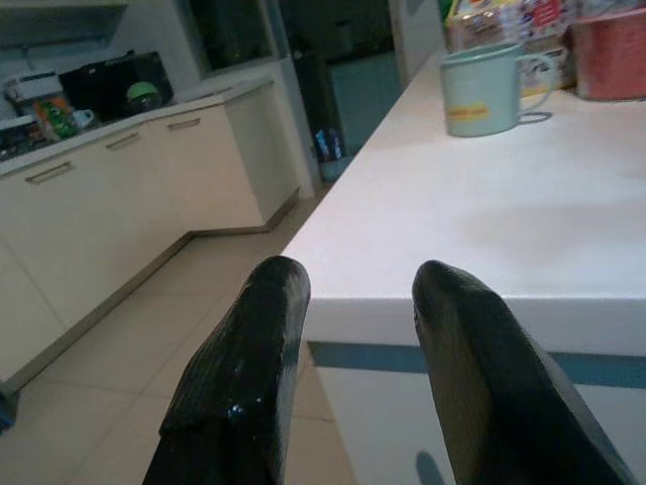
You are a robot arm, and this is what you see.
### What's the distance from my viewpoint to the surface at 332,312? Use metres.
That's 0.245 metres.

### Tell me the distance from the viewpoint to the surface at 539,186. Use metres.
Close to 0.299 metres.

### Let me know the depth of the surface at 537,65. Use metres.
Roughly 0.506 metres from the viewpoint.

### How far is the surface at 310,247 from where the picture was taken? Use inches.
It's about 12.0 inches away.

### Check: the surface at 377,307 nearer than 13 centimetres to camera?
No.

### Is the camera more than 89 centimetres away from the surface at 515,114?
No.

